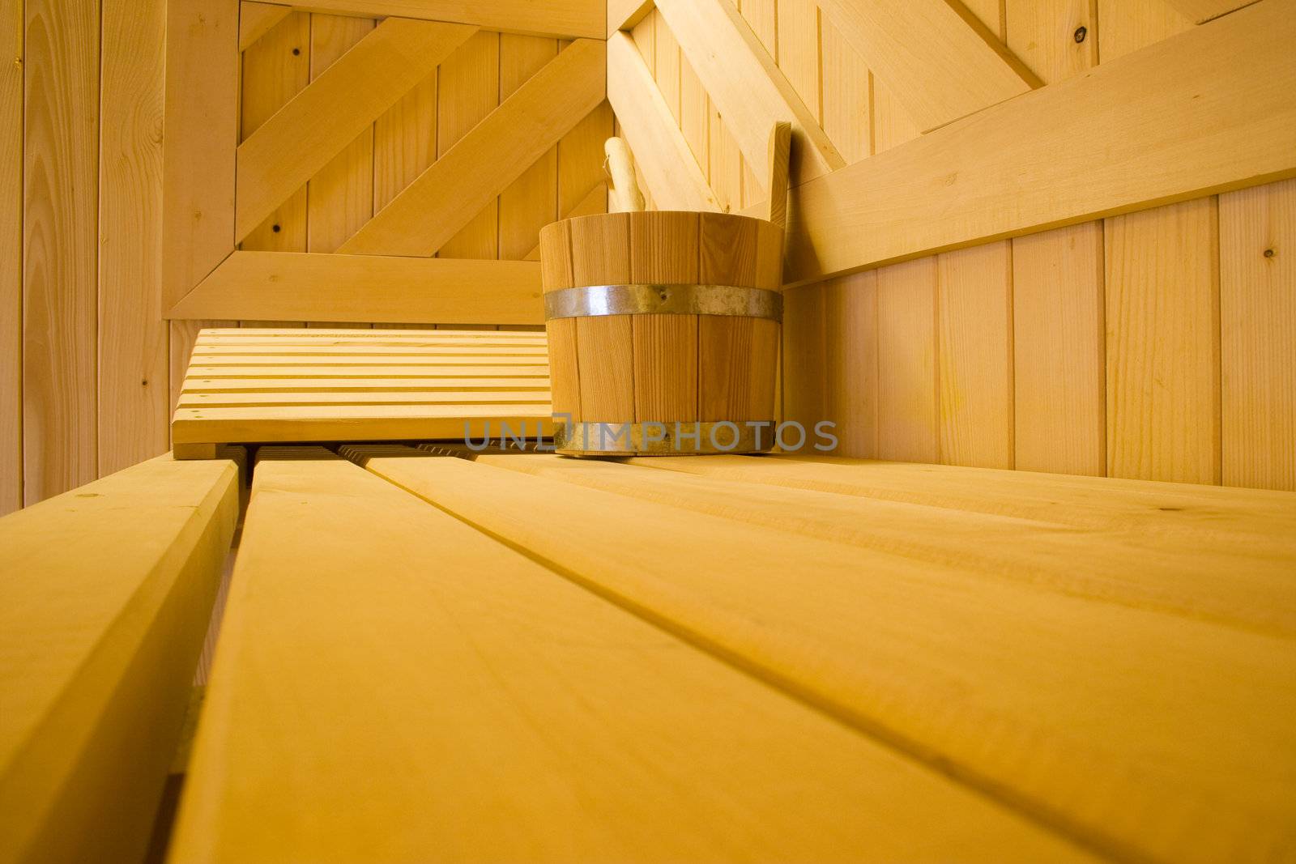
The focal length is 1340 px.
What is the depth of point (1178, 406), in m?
1.078
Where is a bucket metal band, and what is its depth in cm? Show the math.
Position in the image: (664, 302)
Endpoints: (544, 300), (781, 302)
Span in pixels = √((781 − 544)² + (302 − 300)²) = 237 px
True span ≈ 23.6 cm
Distance = focal length × true span ÷ span in pixels = 1340 × 23.6 ÷ 237 = 133.4 cm
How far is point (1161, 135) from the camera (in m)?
1.066
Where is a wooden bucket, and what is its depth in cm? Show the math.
Position in the image: (662, 330)
Endpoints: (634, 214), (693, 453)
Span in pixels = √((693 − 634)² + (453 − 214)²) = 246 px
True span ≈ 24.7 cm
Distance = focal length × true span ÷ span in pixels = 1340 × 24.7 ÷ 246 = 134.5 cm
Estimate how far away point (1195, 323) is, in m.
1.068
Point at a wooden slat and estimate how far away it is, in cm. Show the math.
Position in the image: (358, 421)
Endpoints: (172, 427), (550, 419)
Span in pixels = √((550 − 172)² + (427 − 419)²) = 378 px
True span ≈ 43.0 cm
Distance = focal length × true span ÷ span in pixels = 1340 × 43.0 ÷ 378 = 152.4 cm
